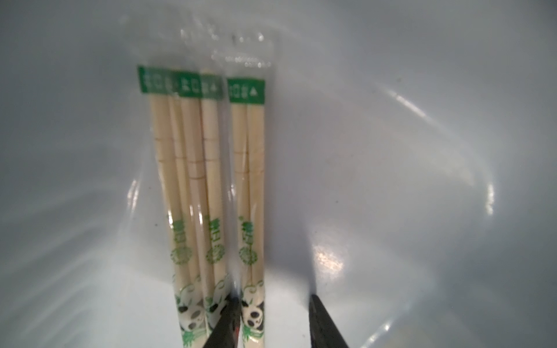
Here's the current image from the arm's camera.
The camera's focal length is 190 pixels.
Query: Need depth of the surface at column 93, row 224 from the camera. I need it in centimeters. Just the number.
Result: 7.6
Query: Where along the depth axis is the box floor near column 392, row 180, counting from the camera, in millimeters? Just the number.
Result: 70
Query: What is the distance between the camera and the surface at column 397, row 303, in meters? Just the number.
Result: 0.094
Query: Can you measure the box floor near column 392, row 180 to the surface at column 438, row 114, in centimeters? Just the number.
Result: 2.3
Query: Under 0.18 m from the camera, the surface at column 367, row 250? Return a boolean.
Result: True
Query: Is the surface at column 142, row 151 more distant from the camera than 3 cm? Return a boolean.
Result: True
